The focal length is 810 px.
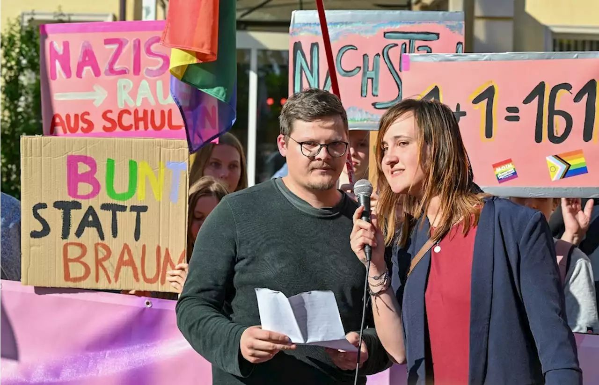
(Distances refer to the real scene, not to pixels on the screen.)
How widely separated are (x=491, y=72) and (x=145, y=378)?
2.14 meters

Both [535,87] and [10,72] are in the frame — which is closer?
[535,87]

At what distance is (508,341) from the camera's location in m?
2.23

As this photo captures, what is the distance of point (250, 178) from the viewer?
8.29 m

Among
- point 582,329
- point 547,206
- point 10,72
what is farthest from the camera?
point 10,72

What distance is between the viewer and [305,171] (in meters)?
2.57

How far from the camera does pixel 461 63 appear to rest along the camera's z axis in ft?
12.5

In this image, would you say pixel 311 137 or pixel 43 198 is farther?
pixel 43 198

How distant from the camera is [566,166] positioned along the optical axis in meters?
3.72

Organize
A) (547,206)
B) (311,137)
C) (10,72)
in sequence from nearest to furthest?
(311,137), (547,206), (10,72)

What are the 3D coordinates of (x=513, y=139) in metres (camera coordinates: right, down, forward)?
(1.00, -0.25, 3.78)

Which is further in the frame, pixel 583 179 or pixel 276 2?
pixel 276 2

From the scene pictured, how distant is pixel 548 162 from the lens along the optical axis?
3729 millimetres

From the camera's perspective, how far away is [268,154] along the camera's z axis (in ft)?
27.8

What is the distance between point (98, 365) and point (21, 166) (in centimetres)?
98

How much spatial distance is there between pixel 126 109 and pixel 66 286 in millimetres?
1097

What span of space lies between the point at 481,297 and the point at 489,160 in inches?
64.3

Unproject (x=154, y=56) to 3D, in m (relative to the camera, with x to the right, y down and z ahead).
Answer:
(-0.77, -0.72, 4.28)

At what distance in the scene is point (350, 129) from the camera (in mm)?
4355

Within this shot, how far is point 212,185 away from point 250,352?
1.85 meters

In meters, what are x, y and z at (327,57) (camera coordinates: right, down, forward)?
(0.12, -0.58, 3.48)

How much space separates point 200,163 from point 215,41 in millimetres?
1339

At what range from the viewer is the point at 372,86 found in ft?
14.2
